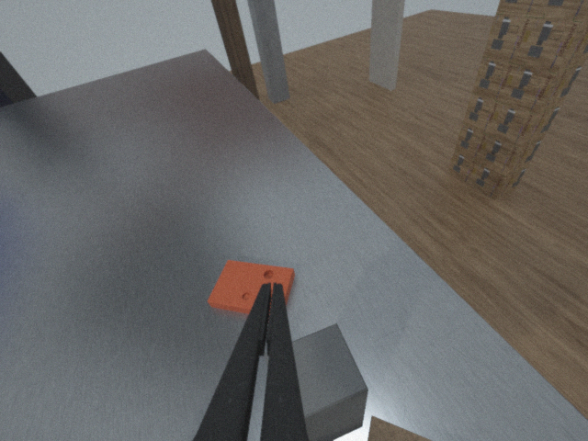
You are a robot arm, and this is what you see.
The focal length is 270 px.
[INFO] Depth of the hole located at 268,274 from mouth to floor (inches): 0.2
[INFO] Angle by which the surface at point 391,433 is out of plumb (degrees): 90
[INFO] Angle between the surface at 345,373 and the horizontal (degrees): 0
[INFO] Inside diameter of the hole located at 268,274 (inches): 0.4
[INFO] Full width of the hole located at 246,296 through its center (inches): 0.3
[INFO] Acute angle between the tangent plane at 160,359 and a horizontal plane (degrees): 0
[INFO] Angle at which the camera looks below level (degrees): 45
